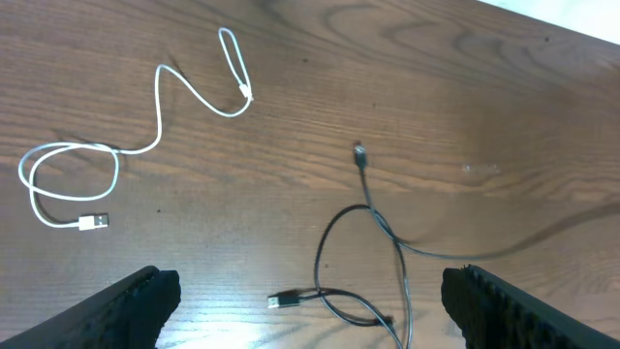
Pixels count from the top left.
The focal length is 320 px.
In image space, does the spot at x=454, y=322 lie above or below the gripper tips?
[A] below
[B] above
[A]
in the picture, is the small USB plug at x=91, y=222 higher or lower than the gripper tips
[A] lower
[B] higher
[B]
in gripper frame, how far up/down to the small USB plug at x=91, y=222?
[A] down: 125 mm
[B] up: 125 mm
[A]
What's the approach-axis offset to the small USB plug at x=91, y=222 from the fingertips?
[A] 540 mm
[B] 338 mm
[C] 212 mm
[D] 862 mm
[C]
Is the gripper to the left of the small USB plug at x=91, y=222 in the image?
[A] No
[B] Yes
[A]
